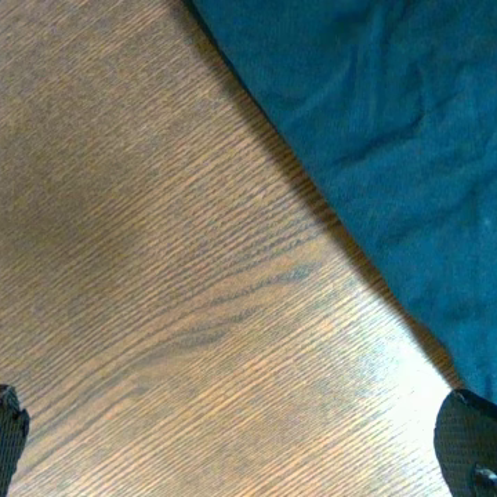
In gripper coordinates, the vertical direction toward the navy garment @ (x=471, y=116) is up.
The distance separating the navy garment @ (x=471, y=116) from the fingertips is 16 centimeters.
